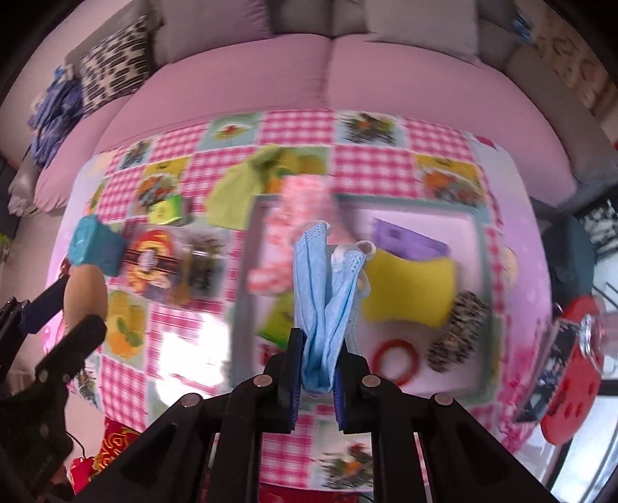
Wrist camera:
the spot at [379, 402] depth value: 0.069 m
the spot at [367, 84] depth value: 0.398 m
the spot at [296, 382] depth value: 0.083 m
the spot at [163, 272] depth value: 0.233 m
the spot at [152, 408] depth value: 0.244 m
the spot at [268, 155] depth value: 0.315 m
